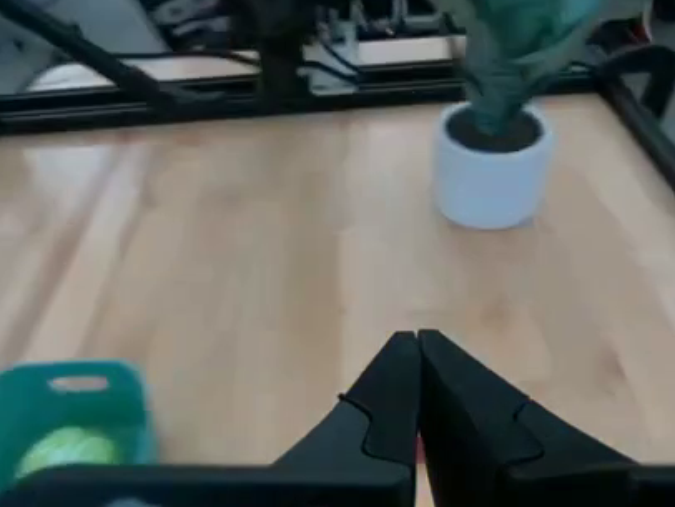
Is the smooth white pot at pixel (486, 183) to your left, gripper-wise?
Nope

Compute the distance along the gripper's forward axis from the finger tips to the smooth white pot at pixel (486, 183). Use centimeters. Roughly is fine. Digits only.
34

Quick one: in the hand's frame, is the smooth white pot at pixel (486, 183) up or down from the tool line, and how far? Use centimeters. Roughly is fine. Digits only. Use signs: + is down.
4

